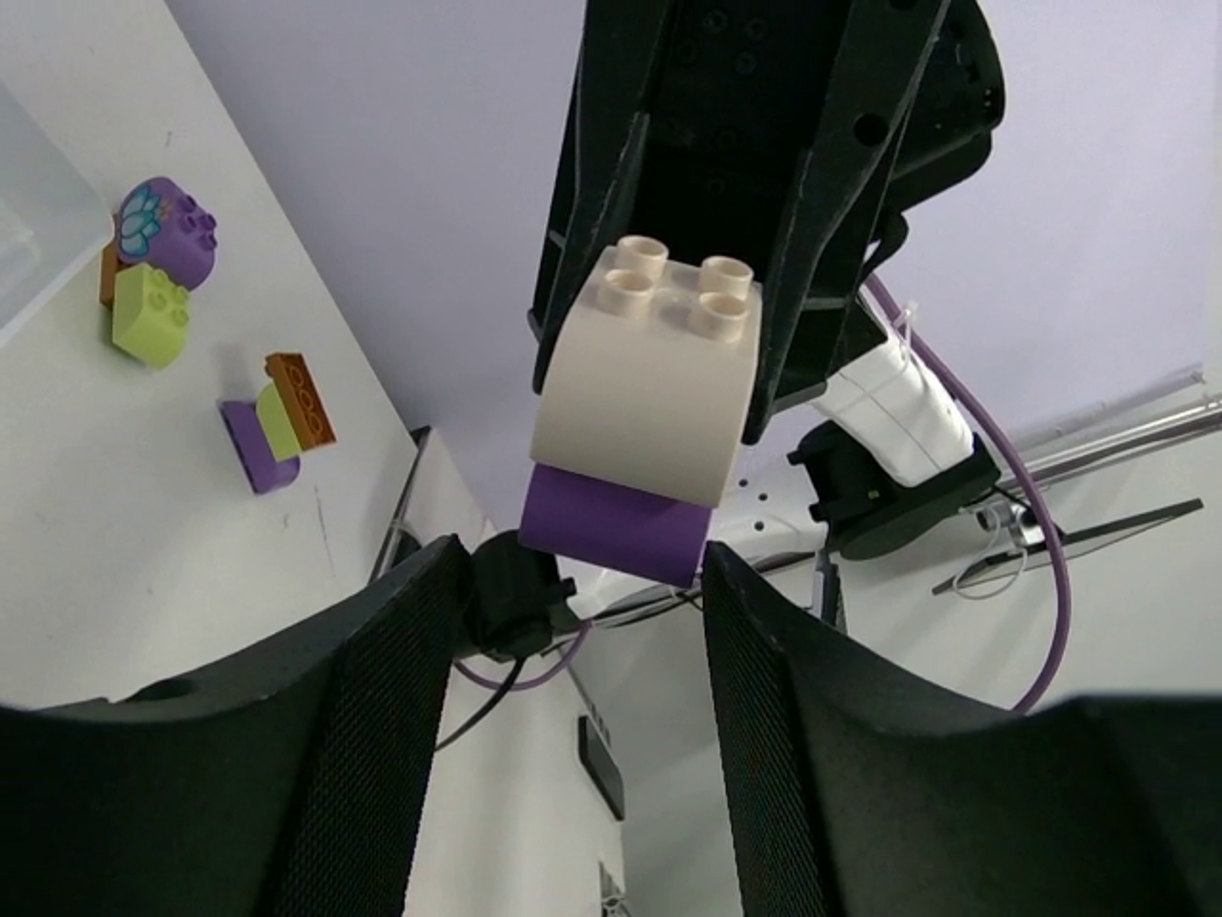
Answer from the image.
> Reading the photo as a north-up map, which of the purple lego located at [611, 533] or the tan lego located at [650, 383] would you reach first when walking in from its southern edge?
the purple lego
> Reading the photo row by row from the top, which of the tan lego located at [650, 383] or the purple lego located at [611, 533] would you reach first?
the tan lego
